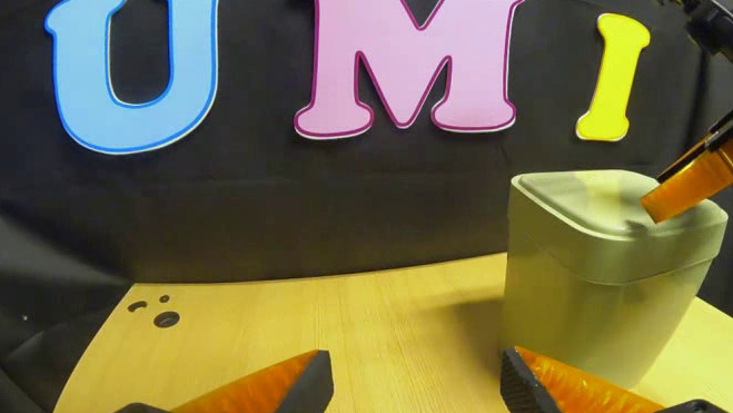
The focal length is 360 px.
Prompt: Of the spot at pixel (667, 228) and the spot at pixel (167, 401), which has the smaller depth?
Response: The spot at pixel (667, 228)

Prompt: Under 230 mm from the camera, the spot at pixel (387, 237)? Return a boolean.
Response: False

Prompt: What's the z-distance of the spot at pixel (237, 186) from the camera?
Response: 435 mm

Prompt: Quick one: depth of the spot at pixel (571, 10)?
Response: 372 mm

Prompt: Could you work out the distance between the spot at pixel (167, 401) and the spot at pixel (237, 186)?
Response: 333 mm

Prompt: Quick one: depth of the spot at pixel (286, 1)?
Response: 308 mm

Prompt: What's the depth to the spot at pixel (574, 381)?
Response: 97 mm

